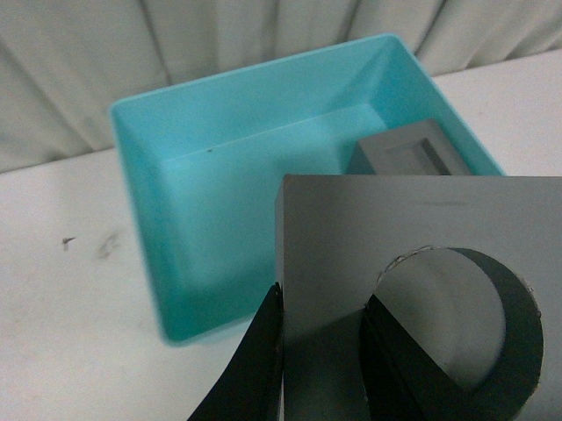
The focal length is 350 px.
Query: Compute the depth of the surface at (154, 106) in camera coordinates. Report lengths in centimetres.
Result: Roughly 34.0 centimetres.
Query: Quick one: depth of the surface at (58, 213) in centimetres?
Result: Roughly 38.8 centimetres.
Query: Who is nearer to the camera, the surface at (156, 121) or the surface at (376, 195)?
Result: The surface at (376, 195).
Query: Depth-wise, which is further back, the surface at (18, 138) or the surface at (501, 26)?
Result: The surface at (501, 26).
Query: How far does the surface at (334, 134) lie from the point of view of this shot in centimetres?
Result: Roughly 44.3 centimetres.
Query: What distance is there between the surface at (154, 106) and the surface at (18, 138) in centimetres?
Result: Roughly 15.6 centimetres.
